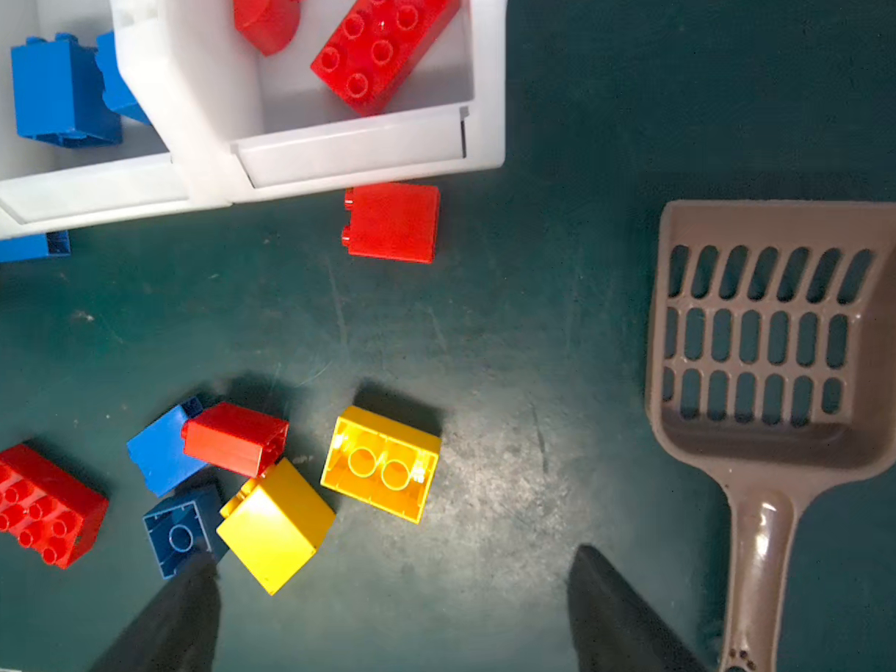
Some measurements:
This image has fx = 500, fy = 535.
direction to move the brown slotted scoop at (x=787, y=291) to reach the blue brick at (x=58, y=84), left or right: left
Sliding the brown slotted scoop at (x=787, y=291) over to the blue brick at (x=58, y=84) would move it in the image in this vertical direction: up.
